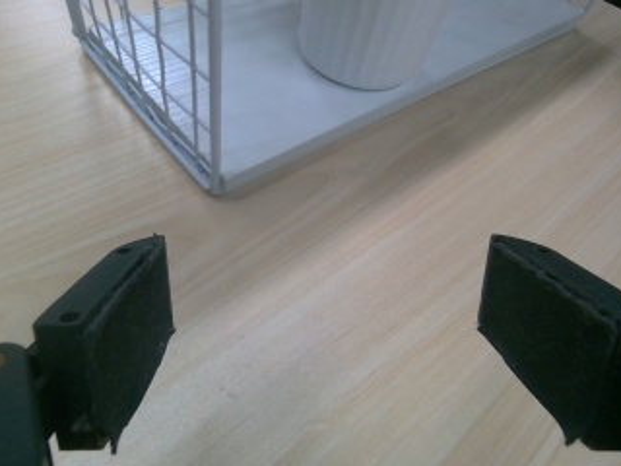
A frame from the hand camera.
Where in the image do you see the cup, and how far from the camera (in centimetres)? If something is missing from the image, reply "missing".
(x=367, y=45), 23.1 cm

